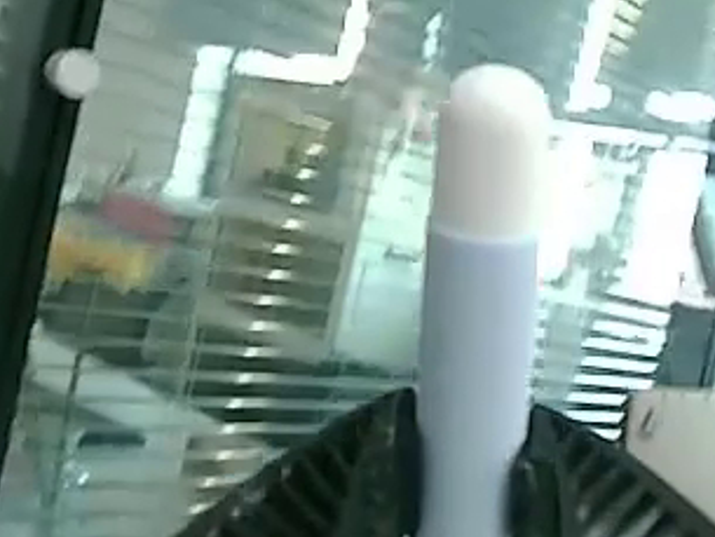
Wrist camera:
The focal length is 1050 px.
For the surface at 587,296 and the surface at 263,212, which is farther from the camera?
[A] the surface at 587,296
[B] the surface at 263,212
[A]
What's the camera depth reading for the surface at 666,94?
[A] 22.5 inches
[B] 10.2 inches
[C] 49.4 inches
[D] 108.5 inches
[C]
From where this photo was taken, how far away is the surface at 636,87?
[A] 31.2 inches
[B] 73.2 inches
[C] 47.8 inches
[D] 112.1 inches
[C]
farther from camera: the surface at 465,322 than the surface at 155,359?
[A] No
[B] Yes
[A]
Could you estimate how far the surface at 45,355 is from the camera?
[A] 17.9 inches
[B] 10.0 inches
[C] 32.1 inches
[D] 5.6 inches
[C]
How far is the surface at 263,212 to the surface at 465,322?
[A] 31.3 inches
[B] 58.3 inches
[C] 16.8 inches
[A]
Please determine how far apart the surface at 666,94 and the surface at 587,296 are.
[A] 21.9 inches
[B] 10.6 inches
[B]
